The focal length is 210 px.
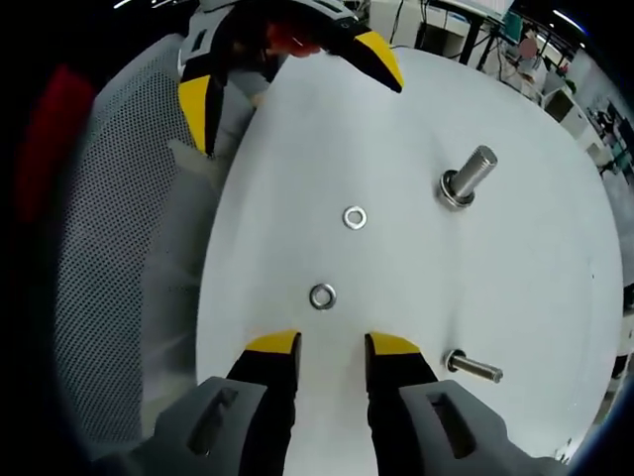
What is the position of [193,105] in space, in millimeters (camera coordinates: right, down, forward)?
(-68, -72, 77)

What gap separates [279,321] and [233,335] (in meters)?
0.041

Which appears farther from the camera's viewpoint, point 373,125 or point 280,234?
point 373,125

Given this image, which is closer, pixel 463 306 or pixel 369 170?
pixel 463 306

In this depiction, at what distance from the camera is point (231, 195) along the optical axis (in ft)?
0.580

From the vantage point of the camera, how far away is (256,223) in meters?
0.167

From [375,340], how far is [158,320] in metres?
0.205

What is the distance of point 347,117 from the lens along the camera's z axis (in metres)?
0.198

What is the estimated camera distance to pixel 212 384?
5.6cm

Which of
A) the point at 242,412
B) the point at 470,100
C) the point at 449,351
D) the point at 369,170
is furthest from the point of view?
the point at 470,100

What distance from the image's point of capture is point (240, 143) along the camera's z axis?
0.212 meters

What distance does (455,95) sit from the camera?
0.215 m

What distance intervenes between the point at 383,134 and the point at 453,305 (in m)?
0.173

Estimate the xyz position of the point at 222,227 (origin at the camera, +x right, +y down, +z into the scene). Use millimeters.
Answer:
(-88, -13, 168)

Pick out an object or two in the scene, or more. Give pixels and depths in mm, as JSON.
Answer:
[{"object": "small bolt", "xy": [474, 368], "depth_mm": 93}]

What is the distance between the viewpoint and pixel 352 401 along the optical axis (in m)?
0.123

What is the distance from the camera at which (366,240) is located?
15.8cm

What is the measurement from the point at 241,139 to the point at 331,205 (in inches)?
5.72
